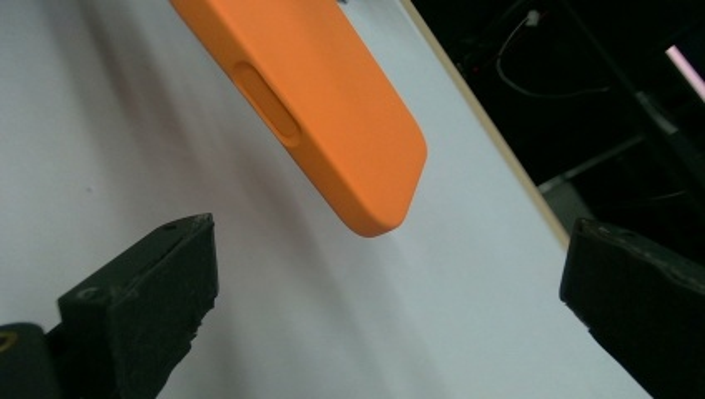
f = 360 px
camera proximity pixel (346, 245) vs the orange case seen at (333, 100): orange case seen at (333, 100)
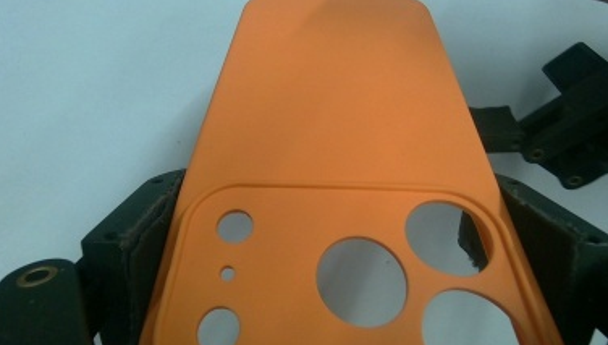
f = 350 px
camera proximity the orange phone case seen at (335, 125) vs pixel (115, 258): pixel (115, 258)
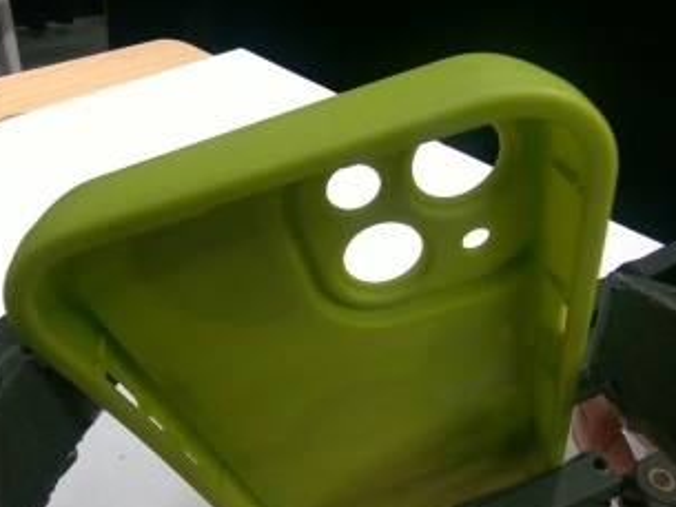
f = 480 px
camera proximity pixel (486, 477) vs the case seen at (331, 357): case seen at (331, 357)
